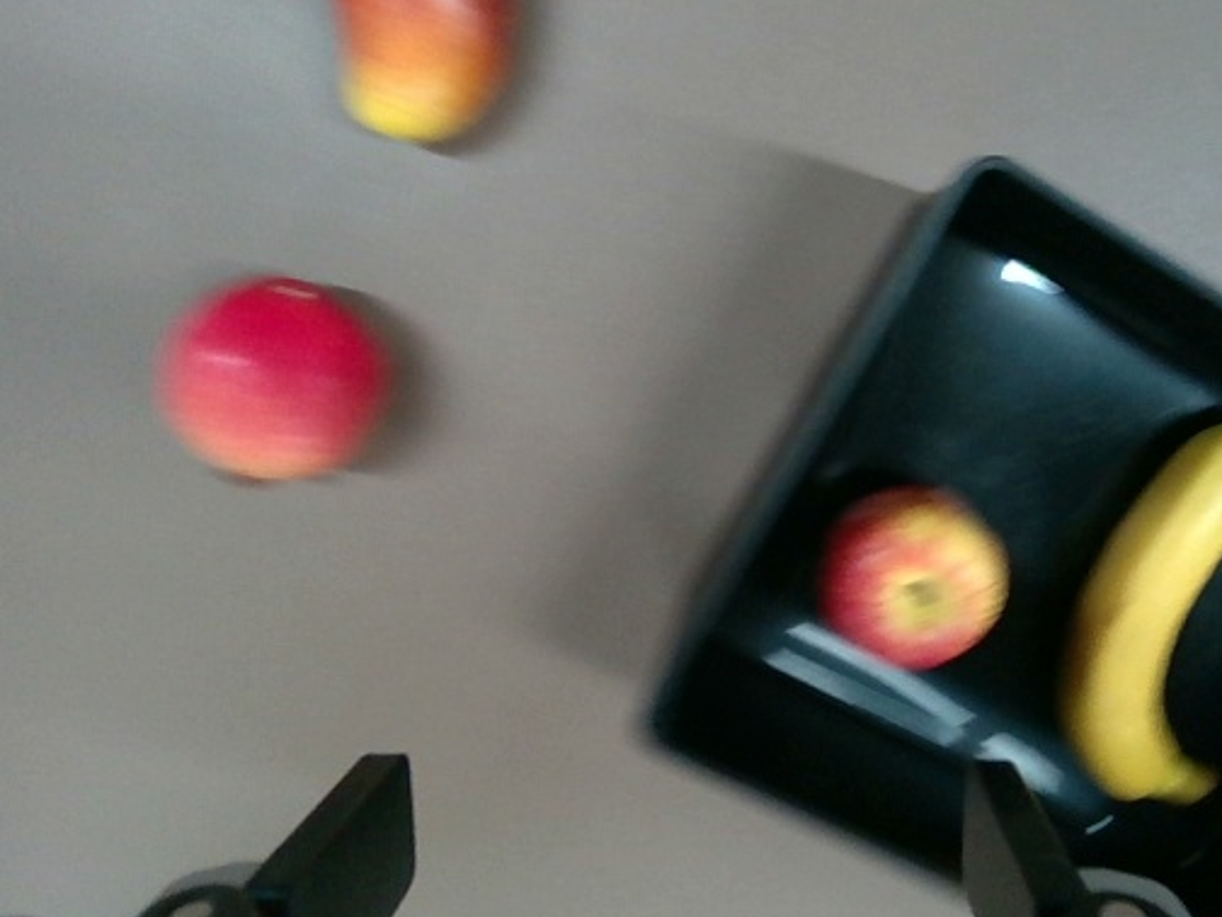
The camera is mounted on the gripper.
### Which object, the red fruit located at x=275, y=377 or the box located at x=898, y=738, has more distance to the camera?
The box.

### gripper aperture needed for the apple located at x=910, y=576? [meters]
Roughly 0.073 m.

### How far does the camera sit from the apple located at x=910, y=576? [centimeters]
Roughly 36.9 cm.

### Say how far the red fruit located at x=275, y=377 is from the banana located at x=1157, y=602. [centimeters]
Roughly 36.6 cm.

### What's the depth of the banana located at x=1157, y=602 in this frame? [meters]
Roughly 0.401 m.

